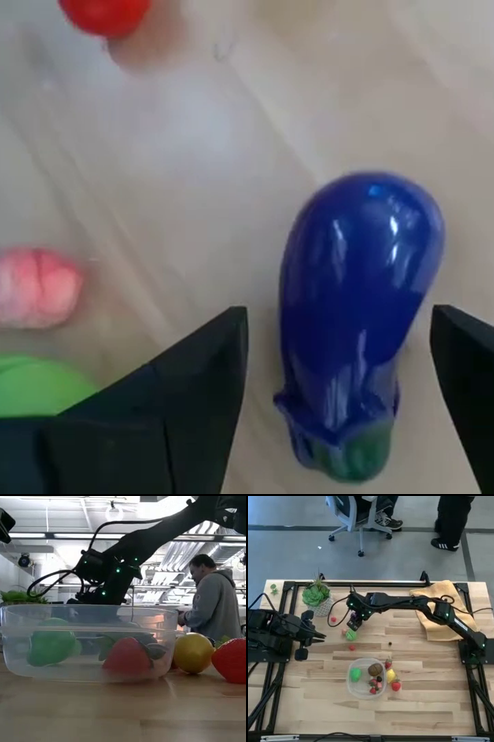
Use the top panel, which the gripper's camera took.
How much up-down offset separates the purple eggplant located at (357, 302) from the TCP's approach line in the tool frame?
Up by 13 millimeters
